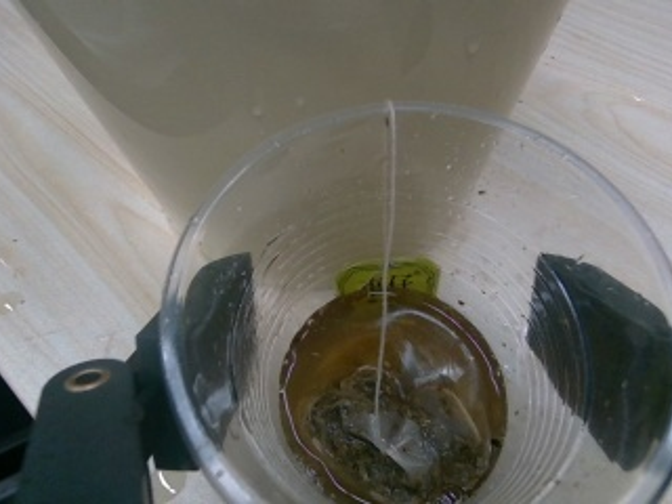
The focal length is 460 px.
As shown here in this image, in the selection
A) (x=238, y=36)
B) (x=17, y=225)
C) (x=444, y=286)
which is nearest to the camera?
(x=238, y=36)

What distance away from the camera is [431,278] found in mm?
145

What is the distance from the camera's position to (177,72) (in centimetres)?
9.1

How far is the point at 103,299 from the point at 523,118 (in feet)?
0.64

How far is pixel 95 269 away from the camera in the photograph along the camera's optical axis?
0.575 feet

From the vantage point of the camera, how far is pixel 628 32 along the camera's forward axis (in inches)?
9.76

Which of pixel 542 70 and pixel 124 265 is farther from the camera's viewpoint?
pixel 542 70

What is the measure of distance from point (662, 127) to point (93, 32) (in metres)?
0.23

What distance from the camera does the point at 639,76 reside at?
0.23 m

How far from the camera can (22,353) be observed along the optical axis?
0.520 feet

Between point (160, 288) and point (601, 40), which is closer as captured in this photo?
point (160, 288)

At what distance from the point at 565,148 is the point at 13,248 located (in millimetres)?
232

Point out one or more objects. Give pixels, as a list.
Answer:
- clear plastic cup (427, 305)
- used tea bag (395, 418)

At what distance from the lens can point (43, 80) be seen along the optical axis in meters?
0.23

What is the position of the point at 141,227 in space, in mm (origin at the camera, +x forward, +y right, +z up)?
(185, -77, 10)

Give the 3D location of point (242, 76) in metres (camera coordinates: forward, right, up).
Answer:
(0.093, -0.019, 0.036)

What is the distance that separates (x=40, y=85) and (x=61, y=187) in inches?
2.91

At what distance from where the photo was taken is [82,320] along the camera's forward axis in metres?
0.16
